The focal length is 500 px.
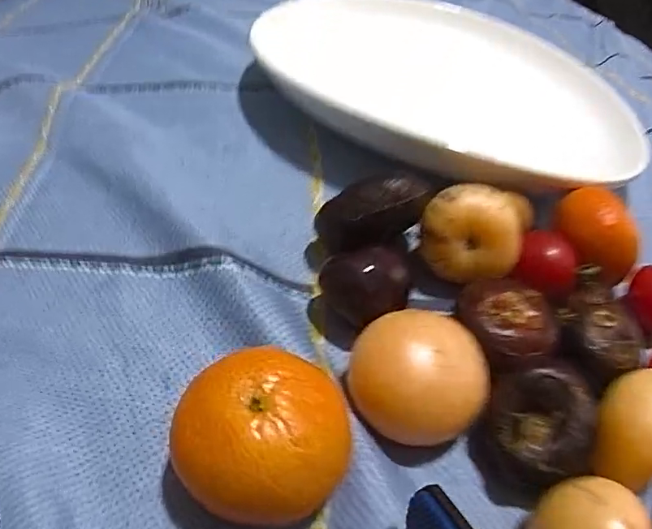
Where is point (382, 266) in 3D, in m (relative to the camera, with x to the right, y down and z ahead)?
(0.019, 0.000, 0.169)

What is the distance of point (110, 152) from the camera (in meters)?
0.233

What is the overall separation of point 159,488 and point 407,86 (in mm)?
277

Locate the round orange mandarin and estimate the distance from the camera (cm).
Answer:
(260, 436), 10.6 cm

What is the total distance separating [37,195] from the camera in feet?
0.707

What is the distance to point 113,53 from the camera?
0.341 metres

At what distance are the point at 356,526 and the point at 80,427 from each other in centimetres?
9.0

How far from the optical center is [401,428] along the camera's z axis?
137 millimetres

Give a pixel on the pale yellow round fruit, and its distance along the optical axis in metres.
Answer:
[418, 379], 0.137 metres

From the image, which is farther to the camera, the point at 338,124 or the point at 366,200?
the point at 338,124

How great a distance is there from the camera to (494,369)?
158 millimetres

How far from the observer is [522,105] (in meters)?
0.320

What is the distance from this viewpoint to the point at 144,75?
0.310m

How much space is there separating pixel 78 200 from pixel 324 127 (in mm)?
136

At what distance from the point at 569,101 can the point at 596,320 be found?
0.744 feet

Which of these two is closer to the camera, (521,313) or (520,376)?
(520,376)

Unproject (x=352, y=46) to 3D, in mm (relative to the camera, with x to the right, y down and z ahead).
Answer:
(27, -157, 339)

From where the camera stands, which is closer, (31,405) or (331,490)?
(331,490)

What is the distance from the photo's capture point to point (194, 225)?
19.3cm
